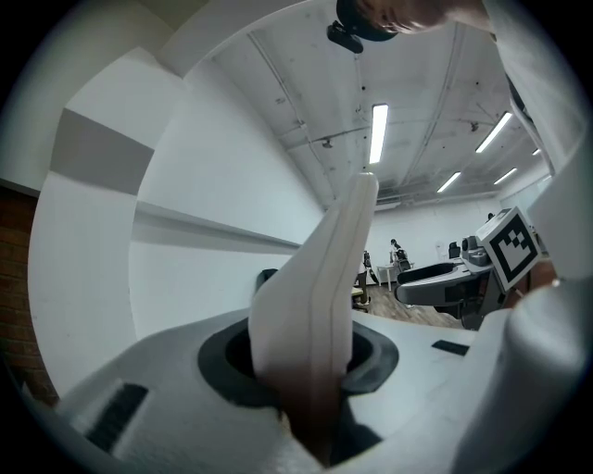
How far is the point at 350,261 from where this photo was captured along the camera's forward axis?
0.063 metres

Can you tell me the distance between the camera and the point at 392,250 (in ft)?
11.731

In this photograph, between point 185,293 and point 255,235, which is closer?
point 185,293

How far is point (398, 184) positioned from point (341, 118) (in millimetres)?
3436

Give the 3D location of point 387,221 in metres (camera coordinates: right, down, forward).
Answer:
(3.311, -0.473, 4.550)

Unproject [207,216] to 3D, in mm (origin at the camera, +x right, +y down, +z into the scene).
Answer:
(-519, -108, 730)

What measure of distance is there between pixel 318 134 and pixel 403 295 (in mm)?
2547

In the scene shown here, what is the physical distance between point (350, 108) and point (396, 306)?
3715mm

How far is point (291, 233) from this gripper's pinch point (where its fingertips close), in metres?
1.746

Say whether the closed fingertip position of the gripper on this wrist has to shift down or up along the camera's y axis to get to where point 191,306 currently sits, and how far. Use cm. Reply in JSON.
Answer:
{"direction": "down", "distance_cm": 37.9}

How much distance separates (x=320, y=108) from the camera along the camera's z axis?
5.109 feet

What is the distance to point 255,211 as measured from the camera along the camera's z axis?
3.898 feet

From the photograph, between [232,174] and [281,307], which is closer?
[281,307]

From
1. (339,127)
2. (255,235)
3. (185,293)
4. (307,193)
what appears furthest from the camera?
(307,193)

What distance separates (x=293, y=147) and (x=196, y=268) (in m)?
2.267

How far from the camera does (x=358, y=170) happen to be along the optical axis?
3215 millimetres

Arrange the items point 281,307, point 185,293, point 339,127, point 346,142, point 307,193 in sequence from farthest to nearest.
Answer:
1. point 307,193
2. point 346,142
3. point 339,127
4. point 185,293
5. point 281,307

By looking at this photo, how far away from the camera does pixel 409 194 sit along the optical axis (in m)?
3.865

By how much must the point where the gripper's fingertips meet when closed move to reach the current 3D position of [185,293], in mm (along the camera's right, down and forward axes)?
(-654, 288, 548)

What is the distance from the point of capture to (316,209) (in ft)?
11.781

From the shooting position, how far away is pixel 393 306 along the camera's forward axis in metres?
2.435

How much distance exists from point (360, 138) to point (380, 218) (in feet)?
10.904

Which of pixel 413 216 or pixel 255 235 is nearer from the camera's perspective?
pixel 255 235

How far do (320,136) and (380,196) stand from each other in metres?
3.342

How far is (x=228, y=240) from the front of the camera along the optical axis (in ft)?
3.456

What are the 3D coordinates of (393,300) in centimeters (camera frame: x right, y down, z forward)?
(230.8, 157.3, 277.0)

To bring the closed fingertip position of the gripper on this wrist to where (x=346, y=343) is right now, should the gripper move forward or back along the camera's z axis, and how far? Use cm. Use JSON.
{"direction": "back", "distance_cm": 5.4}
